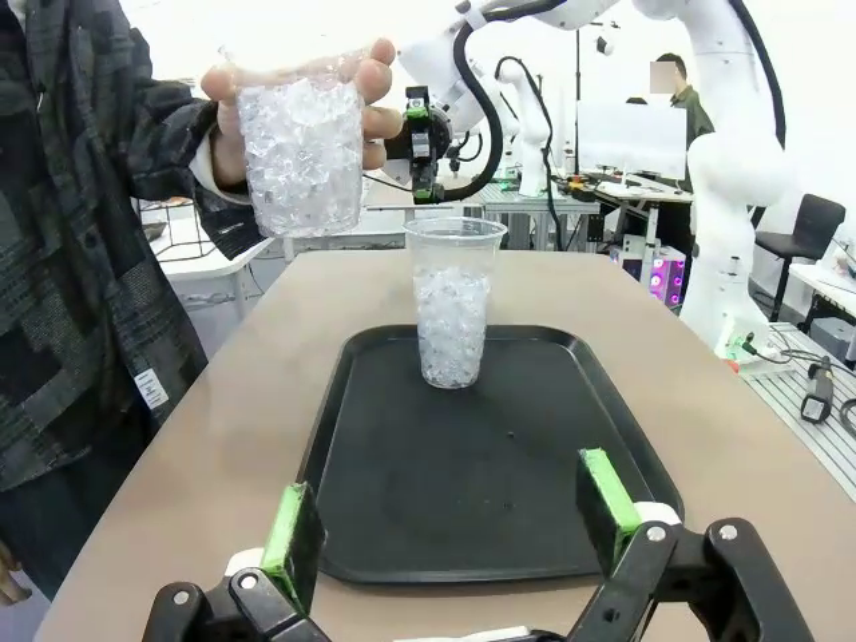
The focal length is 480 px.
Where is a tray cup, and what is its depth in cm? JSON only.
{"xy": [454, 308], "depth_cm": 41.3}
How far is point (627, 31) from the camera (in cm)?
289.8
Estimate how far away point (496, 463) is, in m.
0.360
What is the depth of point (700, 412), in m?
0.414
